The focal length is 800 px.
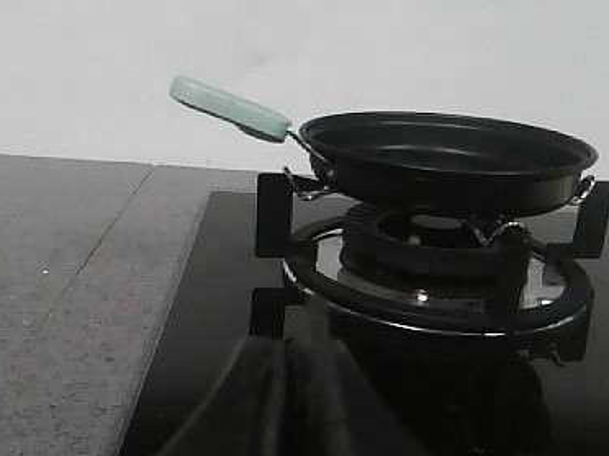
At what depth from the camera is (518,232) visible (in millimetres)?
442

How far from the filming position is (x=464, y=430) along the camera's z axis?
0.32 m

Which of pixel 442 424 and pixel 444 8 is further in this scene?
pixel 444 8

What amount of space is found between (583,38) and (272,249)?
1.334ft

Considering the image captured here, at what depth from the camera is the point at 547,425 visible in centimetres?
33.0

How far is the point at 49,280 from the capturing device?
454 millimetres

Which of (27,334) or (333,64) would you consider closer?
(27,334)

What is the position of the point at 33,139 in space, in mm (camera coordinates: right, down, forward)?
(-246, -81, 730)

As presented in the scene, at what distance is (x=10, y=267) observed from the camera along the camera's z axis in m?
0.47

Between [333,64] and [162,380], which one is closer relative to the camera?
[162,380]

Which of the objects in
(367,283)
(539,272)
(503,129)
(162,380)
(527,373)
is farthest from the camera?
(503,129)

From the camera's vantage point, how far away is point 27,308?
41.5cm

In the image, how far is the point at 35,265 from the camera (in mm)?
475

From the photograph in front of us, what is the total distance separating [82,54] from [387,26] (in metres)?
0.27

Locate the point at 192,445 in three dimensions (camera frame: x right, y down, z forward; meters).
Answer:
(-0.012, 0.023, 0.085)

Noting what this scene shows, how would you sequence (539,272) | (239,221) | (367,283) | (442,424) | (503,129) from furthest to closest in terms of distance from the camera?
(239,221), (503,129), (539,272), (367,283), (442,424)

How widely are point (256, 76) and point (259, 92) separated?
0.049ft

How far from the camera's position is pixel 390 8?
0.70m

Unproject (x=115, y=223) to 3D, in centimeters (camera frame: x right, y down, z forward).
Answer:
(-13.3, -0.4, 56.2)

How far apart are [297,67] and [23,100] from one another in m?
0.25

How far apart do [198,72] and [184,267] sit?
11.03 inches

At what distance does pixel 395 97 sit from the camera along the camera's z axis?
0.72 m

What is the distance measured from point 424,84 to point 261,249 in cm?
32.6
